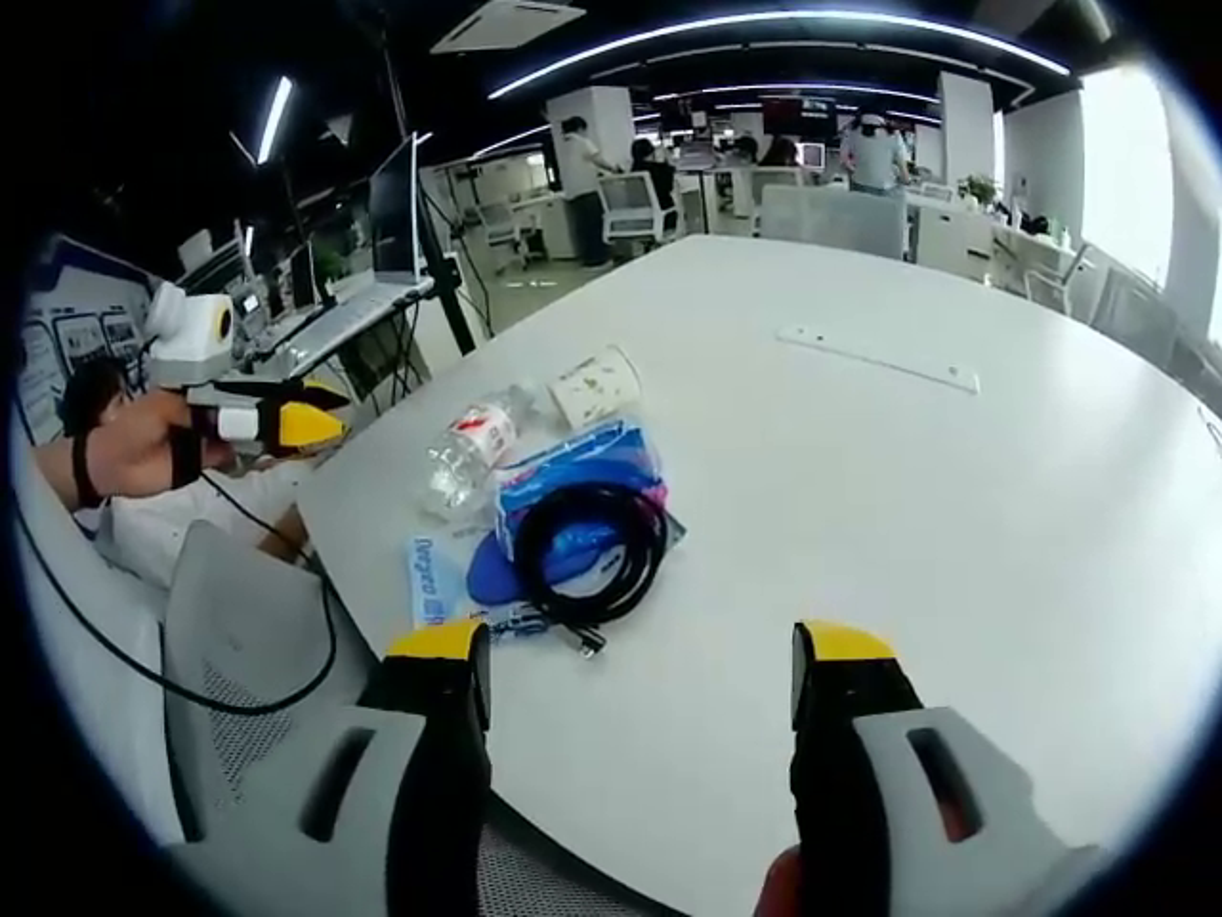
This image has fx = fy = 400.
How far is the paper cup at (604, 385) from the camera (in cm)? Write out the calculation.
Real size ≈ 8.3 cm
Endpoints: (560, 411), (632, 369)
Size in pixels = √((632 − 560)² + (411 − 369)²) = 83 px
Depth = focal length × real size / size in pixels = 400 × 8.3 / 83 = 40.0 cm
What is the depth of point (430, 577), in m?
0.279
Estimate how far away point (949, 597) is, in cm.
20.8
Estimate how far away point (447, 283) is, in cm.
64.7
